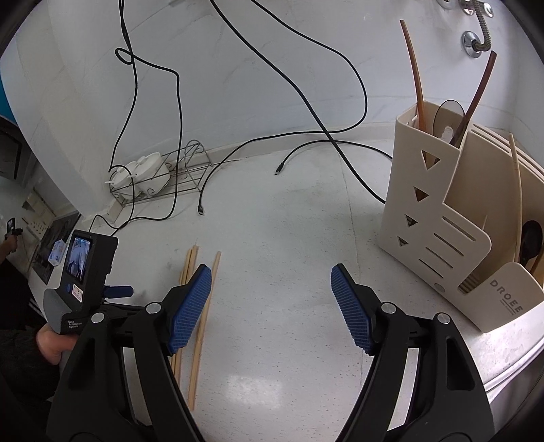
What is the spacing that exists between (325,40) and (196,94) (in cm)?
28.0

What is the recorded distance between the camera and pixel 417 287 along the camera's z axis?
0.19 meters

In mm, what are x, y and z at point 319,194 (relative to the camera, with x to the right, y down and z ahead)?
(79, -33, 335)

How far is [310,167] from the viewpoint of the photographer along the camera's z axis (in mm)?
387

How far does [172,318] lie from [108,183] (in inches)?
24.21

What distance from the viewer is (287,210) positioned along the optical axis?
330mm

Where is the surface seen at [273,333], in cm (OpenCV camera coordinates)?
(0.3, 13.6, 21.2)

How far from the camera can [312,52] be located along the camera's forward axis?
0.28 meters

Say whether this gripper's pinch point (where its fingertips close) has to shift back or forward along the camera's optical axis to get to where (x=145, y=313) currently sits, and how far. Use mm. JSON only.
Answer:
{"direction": "back", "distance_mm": 62}

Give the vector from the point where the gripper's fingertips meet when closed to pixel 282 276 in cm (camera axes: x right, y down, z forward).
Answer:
(1.4, 4.3, 13.0)

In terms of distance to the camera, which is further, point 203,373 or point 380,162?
point 380,162

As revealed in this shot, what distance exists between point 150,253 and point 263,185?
259mm

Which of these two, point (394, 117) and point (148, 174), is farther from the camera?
point (148, 174)

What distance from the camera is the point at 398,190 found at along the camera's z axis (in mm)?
165

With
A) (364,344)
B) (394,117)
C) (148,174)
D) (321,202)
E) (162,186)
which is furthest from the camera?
(162,186)

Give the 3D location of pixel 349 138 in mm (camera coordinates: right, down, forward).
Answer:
(169, -162, 403)

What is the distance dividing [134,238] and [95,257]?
0.29 meters

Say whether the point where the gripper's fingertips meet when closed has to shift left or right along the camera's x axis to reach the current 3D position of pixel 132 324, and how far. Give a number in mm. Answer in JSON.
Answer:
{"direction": "left", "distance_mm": 56}

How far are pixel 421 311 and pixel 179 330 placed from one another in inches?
9.46

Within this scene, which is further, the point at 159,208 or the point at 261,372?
the point at 159,208

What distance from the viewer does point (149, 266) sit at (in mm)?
335

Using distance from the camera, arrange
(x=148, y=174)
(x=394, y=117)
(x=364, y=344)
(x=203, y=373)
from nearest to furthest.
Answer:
(x=364, y=344), (x=203, y=373), (x=394, y=117), (x=148, y=174)

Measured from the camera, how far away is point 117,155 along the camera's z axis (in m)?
0.50

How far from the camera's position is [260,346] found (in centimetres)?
20.4

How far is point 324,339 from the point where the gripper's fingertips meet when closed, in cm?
13.0

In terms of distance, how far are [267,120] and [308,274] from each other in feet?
1.05

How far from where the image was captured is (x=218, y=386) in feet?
0.58
